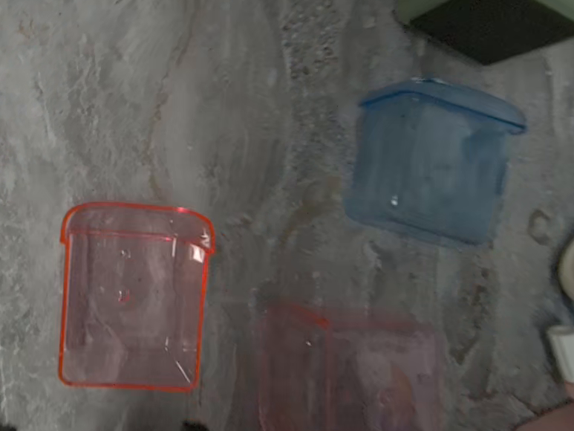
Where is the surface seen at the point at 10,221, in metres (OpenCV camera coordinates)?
(-0.106, 0.004, 0.175)

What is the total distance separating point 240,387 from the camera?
8.71 inches

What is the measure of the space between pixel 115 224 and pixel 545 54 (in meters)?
0.217

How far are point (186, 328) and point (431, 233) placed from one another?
4.67 inches

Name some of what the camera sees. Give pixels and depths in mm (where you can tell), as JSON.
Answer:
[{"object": "blue tray", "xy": [431, 160], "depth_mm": 232}, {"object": "paler pink tray", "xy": [350, 380]}, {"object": "red-tinted tray", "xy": [134, 296], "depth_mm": 199}]

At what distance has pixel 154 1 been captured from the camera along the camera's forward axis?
20.0 centimetres

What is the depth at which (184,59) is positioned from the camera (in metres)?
0.207

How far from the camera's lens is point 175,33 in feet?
0.671

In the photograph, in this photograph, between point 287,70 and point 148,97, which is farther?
point 287,70

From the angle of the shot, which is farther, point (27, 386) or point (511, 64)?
point (511, 64)

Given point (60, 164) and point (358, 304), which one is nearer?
point (60, 164)

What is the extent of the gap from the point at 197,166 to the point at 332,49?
0.261 ft

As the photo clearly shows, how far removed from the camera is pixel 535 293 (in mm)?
285

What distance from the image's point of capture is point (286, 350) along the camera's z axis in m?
0.229

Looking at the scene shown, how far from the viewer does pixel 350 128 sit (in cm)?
24.3

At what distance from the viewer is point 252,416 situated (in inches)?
8.82

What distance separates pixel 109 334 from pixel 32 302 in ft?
0.110

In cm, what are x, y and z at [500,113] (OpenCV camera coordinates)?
(7.9, -3.9, 24.1)
